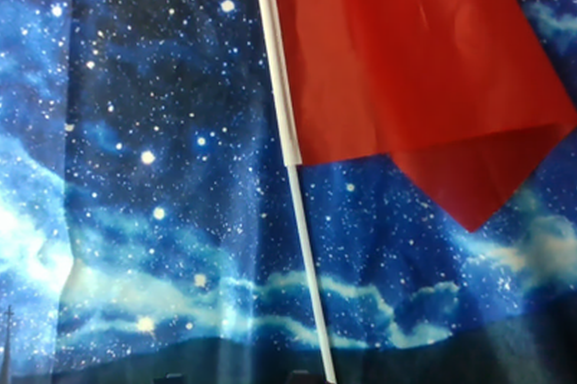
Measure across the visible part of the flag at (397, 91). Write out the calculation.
Physical size ≈ 16.7 cm
Edges: (291, 91), (564, 91)
Size in the image = 564 - 291 = 273 px
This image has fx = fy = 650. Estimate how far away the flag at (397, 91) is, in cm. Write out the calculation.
Distance = focal length * physical size / size in the image = 650 * 16.7 / 273 = 39.8 cm
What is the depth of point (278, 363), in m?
0.423
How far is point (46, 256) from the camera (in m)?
0.440
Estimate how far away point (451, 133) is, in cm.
40.2
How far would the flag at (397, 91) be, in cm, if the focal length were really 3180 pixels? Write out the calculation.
Distance = focal length * physical size / size in the image = 3180 * 16.7 / 273 = 194.5 cm
